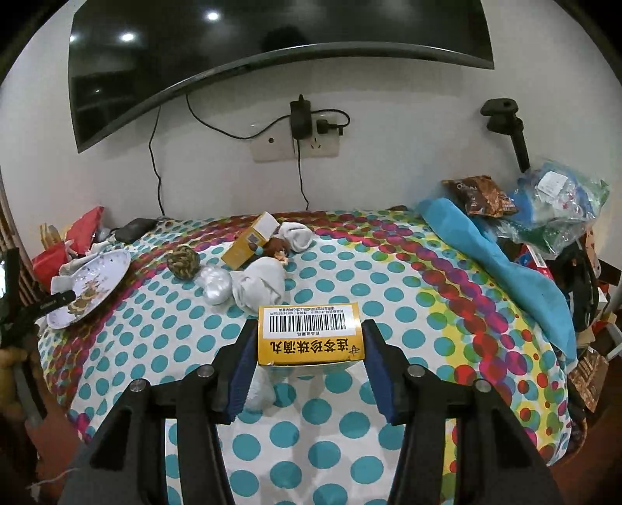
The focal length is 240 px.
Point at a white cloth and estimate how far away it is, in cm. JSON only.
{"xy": [257, 286], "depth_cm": 24.3}
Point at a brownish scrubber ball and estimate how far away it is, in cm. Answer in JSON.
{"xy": [182, 260], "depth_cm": 32.2}
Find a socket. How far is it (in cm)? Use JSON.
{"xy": [275, 144], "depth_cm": 42.3}
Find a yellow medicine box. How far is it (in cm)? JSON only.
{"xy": [294, 333], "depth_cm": 10.7}
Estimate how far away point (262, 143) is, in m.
0.42
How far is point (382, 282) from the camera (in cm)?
29.3
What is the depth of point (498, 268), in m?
0.23
